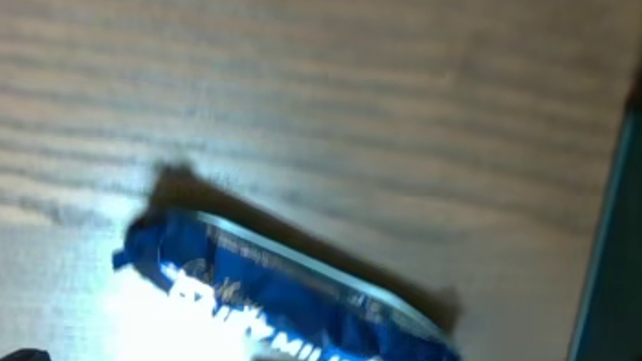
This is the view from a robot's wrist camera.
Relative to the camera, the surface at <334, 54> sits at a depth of 0.221 m.
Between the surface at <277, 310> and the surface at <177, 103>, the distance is 0.086 m.
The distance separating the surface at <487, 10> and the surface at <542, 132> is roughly 0.053 m.
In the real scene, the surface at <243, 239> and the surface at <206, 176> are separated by 0.028 m, point to point.
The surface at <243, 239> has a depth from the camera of 0.227 m.
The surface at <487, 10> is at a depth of 0.219 m.
